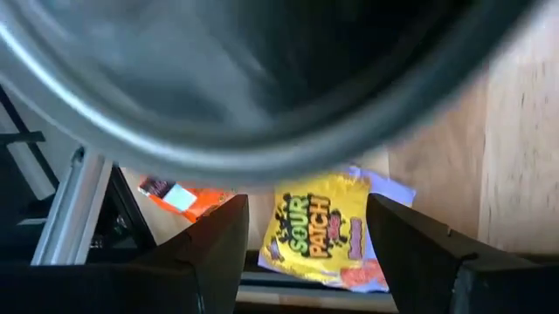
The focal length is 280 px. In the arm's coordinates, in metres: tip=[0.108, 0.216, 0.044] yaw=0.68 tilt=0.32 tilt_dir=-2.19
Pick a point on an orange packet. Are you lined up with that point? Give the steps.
Orange packet: pixel (189, 200)
Spot straight below the gripper: (334, 149)
Error right in the picture ≈ -0.085 m
Error up in the picture ≈ -0.037 m
Picture right, in the arm's axes = (cos(yaw), sin(yaw)) = (cos(0.68), sin(0.68)) = (0.778, 0.629)
Picture up, in the arm's axes = (-sin(yaw), cos(yaw)) = (-0.629, 0.778)
Move = error right × picture right + error up × picture up = -0.085 × (0.778, 0.629) + (-0.037) × (-0.629, 0.778) = (-0.043, -0.082) m
Goal = tip + move = (0.108, 0.216) + (-0.043, -0.082) = (0.065, 0.134) m
Length of the move = √((-0.043)² + (-0.082)²) = 0.093 m
Lined up (within 0.02 m)? 0.093 ≥ 0.02, so no
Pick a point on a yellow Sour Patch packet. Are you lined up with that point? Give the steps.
Yellow Sour Patch packet: pixel (316, 228)
Spot straight below the gripper: (334, 149)
Error right in the picture ≈ -0.004 m
Error up in the picture ≈ -0.039 m
Picture right, in the arm's axes = (cos(yaw), sin(yaw)) = (cos(0.68), sin(0.68)) = (0.778, 0.629)
Picture up, in the arm's axes = (-sin(yaw), cos(yaw)) = (-0.629, 0.778)
Move = error right × picture right + error up × picture up = -0.004 × (0.778, 0.629) + (-0.039) × (-0.629, 0.778) = (0.021, -0.033) m
Goal = tip + move = (0.108, 0.216) + (0.021, -0.033) = (0.129, 0.183) m
Length of the move = √(0.021² + (-0.033)²) = 0.039 m
Lined up (within 0.02 m)? 0.039 ≥ 0.02, so no
